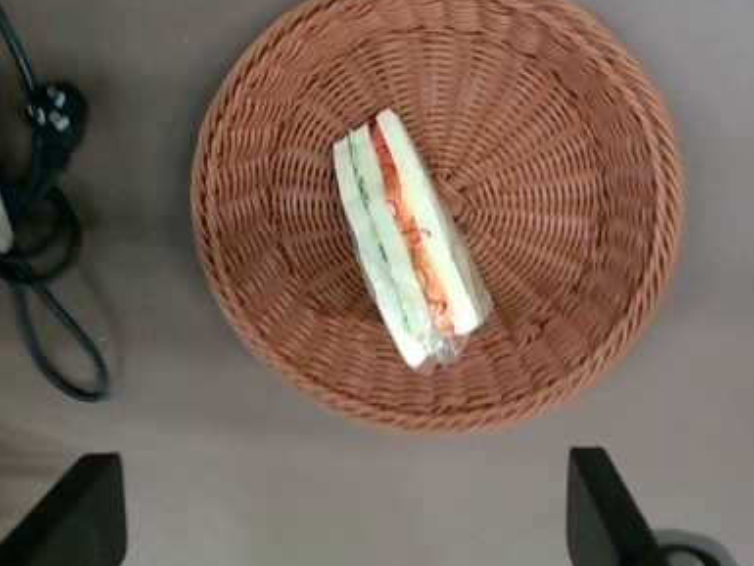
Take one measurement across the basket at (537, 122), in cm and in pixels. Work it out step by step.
Real span ≈ 29.1 cm
Edges: (192, 198), (682, 198)
Span in the image = 682 - 192 = 490 px
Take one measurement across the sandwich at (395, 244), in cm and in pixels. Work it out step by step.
Real span ≈ 5.7 cm
Edges: (360, 261), (451, 220)
Span in the image = sqrt((451 - 360)^2 + (261 - 220)^2) = 100 px
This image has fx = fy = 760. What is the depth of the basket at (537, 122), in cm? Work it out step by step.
Depth = focal length * real span / span in the image = 760 * 29.1 / 490 = 45.1 cm
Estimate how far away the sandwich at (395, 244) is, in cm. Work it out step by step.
Depth = focal length * real span / span in the image = 760 * 5.7 / 100 = 43.3 cm
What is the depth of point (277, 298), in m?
0.501
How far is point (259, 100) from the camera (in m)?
0.451
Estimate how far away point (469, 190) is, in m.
0.489
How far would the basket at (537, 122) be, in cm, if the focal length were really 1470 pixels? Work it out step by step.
Depth = focal length * real span / span in the image = 1470 * 29.1 / 490 = 87.3 cm
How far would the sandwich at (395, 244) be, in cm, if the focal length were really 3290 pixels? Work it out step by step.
Depth = focal length * real span / span in the image = 3290 * 5.7 / 100 = 187.5 cm
